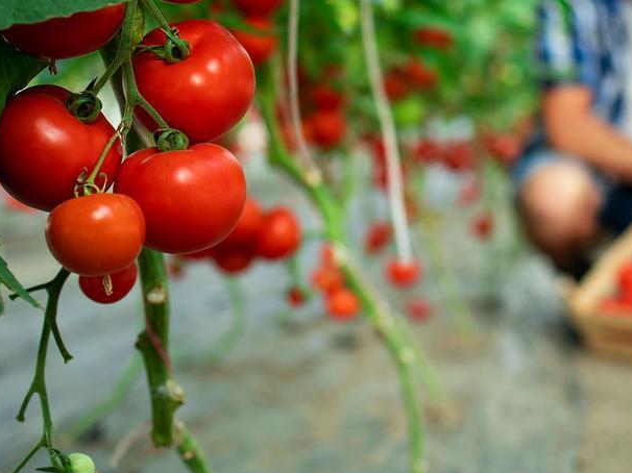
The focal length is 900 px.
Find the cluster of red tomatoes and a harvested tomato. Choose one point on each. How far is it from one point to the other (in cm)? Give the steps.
Cluster of red tomatoes: at (91, 150), depth ≈ 50.7 cm
Harvested tomato: at (185, 196), depth ≈ 50.4 cm
Difference across the image ≈ 5.9 cm
Depth difference = 50.7 - 50.4 = 0.3 cm
Distance = √(difference across the image² + depth difference²) = √(5.9² + 0.3²) = 5.9 cm
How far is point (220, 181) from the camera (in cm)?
51.4
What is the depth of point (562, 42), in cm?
205.0
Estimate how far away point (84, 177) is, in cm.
50.6
